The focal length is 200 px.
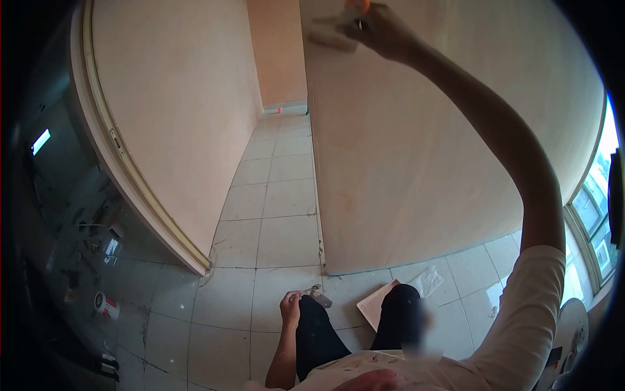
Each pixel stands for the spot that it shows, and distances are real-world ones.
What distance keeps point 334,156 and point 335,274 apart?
0.757m

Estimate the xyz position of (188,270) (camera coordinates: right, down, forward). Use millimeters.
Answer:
(-865, 479, 1072)

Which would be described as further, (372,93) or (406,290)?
(406,290)

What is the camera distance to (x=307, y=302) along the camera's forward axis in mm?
682

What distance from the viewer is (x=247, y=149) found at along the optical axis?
196.5 cm

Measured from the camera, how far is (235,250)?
1183 millimetres

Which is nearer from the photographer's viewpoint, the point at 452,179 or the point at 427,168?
the point at 427,168

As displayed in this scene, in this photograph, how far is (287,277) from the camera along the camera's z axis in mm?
1062

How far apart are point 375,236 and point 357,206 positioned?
22.8cm

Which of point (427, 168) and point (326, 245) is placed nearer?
point (427, 168)

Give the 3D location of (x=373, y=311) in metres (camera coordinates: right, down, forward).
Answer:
(0.279, 0.564, 0.860)

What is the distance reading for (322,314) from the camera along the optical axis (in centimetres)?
66.1

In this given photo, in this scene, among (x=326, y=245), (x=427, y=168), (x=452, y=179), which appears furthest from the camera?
(x=326, y=245)

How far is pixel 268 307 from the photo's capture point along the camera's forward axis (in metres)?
0.931

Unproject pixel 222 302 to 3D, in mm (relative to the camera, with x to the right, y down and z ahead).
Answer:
(-535, 584, 918)

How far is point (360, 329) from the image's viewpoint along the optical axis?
31.51 inches

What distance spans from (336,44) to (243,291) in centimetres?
116.2

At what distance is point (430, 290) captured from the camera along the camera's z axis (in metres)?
0.895

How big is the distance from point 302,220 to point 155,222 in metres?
0.933

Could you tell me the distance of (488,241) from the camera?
1021 mm

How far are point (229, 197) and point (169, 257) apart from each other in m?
0.690

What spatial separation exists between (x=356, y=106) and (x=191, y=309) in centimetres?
125.1

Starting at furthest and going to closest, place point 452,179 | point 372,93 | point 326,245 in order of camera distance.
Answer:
1. point 326,245
2. point 452,179
3. point 372,93
